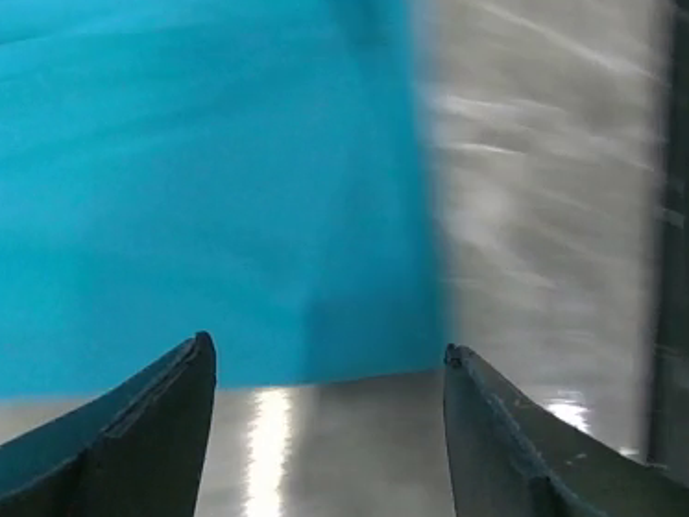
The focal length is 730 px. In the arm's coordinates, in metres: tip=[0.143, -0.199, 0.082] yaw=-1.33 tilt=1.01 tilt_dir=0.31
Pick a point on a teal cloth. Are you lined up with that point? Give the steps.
Teal cloth: pixel (89, 67)
Going straight down, the gripper lands at: (362, 363)
Offset right in the image: about -0.090 m
Offset up in the image: about 0.094 m
Image right, in the arm's axes = (cos(yaw), sin(yaw)) = (cos(-1.33), sin(-1.33)) = (0.238, -0.971)
Image up, in the arm's axes = (-sin(yaw), cos(yaw)) = (0.971, 0.238)
Move = offset right * image right + offset up * image up = -0.090 * (0.238, -0.971) + 0.094 * (0.971, 0.238) = (0.070, 0.110) m
New position = tip + move = (0.143, -0.199) + (0.070, 0.110) = (0.213, -0.089) m
Length of the move = sqrt(0.070^2 + 0.110^2) = 0.130 m
Lined up (within 0.02 m)? 0.130 >= 0.02, so no
